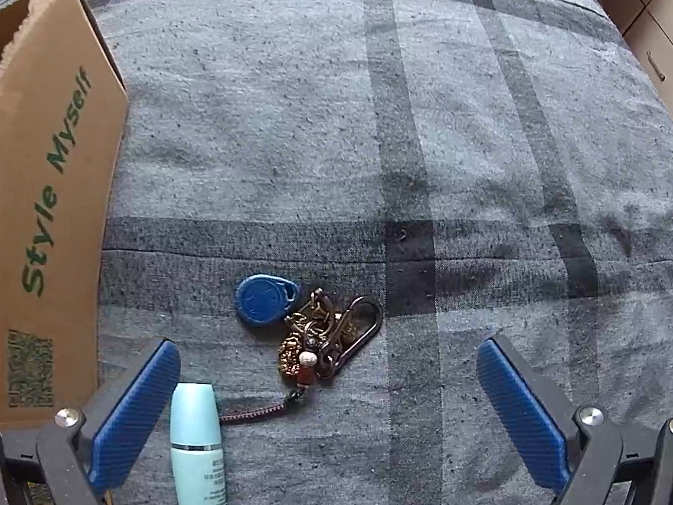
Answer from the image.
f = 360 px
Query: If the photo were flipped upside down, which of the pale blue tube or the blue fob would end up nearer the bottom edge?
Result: the blue fob
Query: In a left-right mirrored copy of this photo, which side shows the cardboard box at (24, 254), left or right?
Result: right
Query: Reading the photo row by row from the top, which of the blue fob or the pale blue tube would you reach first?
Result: the blue fob
